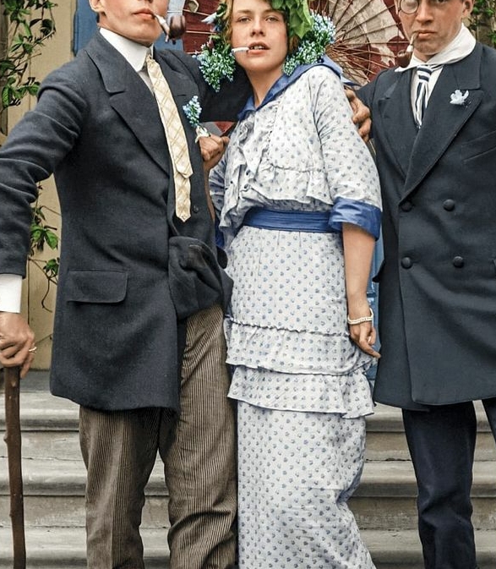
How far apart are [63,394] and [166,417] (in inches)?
11.0

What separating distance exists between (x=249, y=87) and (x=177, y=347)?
0.79 metres

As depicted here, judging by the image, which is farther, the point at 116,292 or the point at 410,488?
the point at 410,488

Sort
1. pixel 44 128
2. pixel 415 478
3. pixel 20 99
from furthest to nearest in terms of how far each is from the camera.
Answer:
pixel 20 99, pixel 415 478, pixel 44 128

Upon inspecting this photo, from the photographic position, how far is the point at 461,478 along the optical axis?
2.96 metres

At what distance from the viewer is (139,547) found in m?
2.96

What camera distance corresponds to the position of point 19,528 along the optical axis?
2900 millimetres

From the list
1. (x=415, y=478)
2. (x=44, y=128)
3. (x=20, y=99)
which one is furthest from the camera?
(x=20, y=99)

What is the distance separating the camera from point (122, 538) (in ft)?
9.50

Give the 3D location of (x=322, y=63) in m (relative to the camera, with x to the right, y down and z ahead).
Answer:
(0.21, -0.61, 3.05)

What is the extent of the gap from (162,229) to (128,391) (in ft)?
1.40

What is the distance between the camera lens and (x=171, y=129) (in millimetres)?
2945

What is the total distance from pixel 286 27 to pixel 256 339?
0.84m

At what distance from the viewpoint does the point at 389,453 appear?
394 centimetres

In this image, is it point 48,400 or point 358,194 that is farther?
point 48,400

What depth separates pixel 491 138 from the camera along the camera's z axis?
291 cm

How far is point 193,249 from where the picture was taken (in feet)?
9.45

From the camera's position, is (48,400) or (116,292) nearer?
(116,292)

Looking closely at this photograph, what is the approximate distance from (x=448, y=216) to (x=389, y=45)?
4.31 feet

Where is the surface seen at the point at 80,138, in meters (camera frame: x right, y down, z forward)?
(-0.43, -0.38, 2.88)

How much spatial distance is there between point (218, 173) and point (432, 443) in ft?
3.17

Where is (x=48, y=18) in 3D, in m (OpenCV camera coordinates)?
(-0.88, -1.17, 4.89)

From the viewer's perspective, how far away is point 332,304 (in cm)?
289
